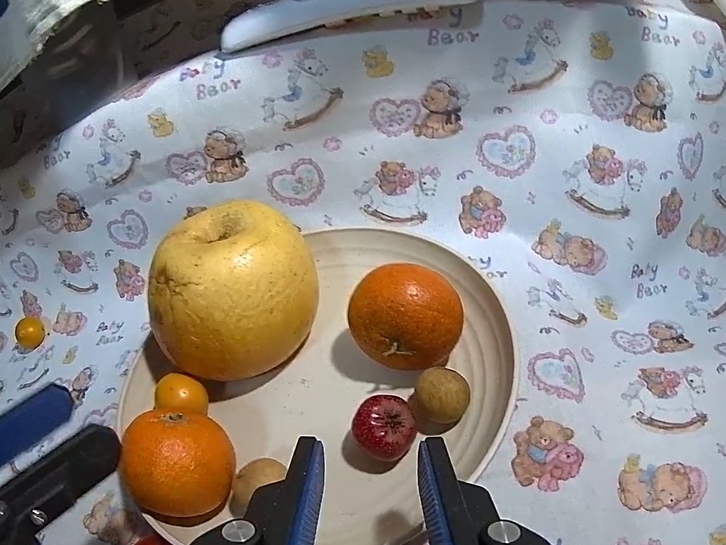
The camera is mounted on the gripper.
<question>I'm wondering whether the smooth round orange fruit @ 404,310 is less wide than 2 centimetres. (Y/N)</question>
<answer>N</answer>
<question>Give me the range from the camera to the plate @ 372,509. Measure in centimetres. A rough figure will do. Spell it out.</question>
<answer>sixteen centimetres</answer>
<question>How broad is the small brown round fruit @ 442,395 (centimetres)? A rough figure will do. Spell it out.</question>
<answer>two centimetres</answer>
